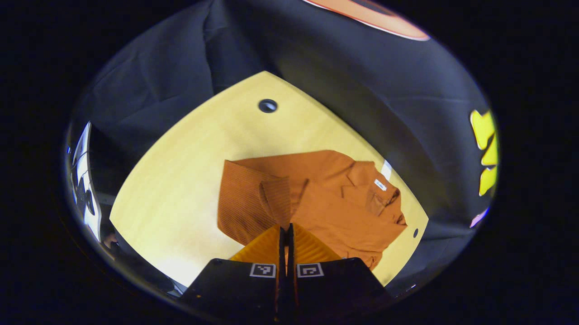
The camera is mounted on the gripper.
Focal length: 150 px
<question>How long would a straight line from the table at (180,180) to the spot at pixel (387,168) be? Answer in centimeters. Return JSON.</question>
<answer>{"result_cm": 56.7}</answer>
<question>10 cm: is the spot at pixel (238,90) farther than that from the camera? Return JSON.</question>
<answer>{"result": true}</answer>
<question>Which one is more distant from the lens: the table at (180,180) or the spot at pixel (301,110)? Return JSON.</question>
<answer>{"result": "spot at pixel (301,110)"}</answer>
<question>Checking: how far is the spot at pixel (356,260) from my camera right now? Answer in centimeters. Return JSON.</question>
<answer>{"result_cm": 6.1}</answer>
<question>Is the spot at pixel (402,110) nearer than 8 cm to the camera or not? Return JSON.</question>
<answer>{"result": false}</answer>
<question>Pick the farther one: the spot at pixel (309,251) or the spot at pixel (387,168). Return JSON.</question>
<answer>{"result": "spot at pixel (387,168)"}</answer>
